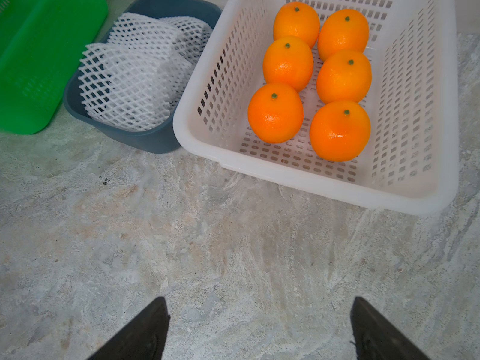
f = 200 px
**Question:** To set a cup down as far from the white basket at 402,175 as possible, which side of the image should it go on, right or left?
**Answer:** Left.

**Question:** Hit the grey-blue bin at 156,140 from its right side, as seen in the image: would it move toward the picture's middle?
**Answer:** No.

